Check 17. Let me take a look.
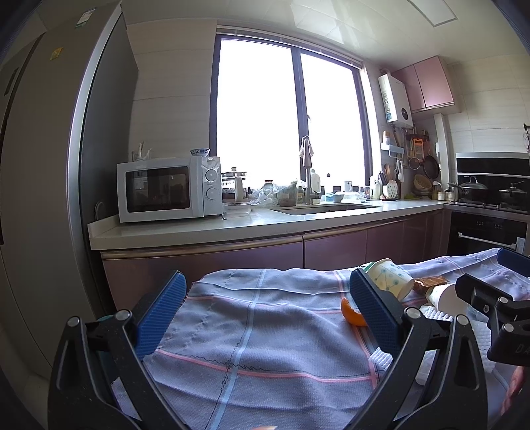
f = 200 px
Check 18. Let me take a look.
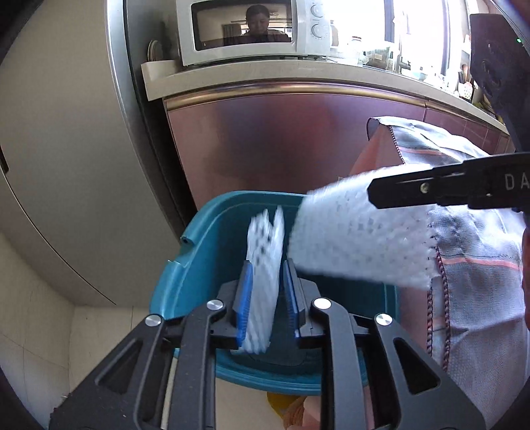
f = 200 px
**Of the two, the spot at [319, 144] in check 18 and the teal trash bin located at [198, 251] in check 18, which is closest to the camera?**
The teal trash bin located at [198, 251] in check 18.

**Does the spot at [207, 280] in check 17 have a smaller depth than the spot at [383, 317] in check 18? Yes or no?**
No.

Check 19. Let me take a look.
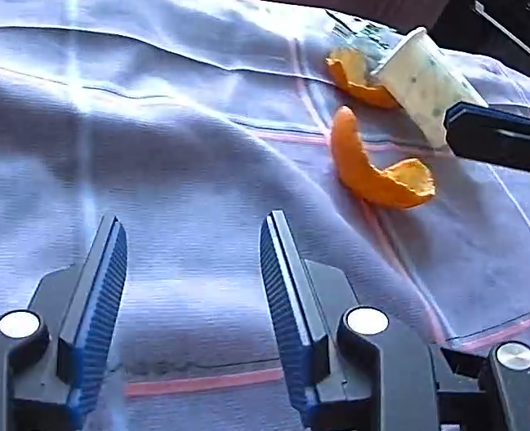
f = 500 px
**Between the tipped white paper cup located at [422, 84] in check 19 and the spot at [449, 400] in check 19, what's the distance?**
Approximately 0.29 meters.

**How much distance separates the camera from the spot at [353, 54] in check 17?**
Approximately 1.46 meters.

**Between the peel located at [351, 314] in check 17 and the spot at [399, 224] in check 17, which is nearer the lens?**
The peel located at [351, 314] in check 17.

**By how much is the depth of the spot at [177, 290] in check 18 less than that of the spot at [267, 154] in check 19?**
0.11 meters.

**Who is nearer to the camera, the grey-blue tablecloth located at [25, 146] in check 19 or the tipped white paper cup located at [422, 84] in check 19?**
The grey-blue tablecloth.

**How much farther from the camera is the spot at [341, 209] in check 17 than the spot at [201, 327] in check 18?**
1.25 meters.

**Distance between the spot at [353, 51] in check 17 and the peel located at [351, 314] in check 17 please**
Approximately 2.27 meters.

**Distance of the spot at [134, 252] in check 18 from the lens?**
Approximately 0.48 meters.

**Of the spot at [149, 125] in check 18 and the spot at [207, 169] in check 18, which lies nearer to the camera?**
The spot at [149, 125] in check 18.

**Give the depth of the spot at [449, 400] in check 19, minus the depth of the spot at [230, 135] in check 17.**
-1.23 meters.

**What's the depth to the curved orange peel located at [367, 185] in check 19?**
Approximately 0.29 meters.

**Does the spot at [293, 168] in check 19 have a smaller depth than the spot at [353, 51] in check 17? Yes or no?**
Yes.

